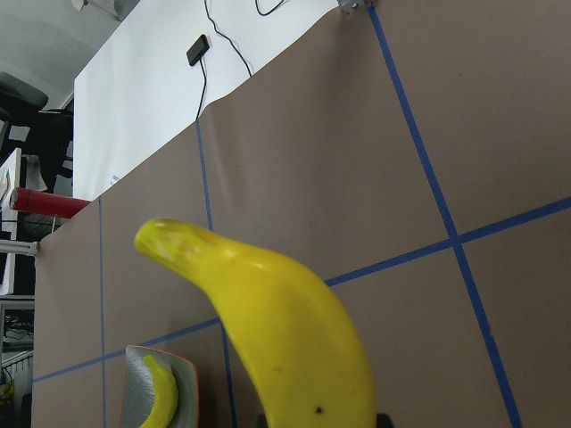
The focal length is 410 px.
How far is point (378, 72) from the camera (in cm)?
56.9
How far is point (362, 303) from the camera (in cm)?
52.7
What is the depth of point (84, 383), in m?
0.956
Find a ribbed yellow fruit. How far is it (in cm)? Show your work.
Location: (292, 333)
Opposite edges: (234, 344), (320, 280)
Apparent size = sqrt((320 - 234)**2 + (344 - 280)**2) = 107 px
True size ~ 3.7 cm
Depth = focal length * true size / apparent size = 410 * 3.7 / 107 = 14.2 cm
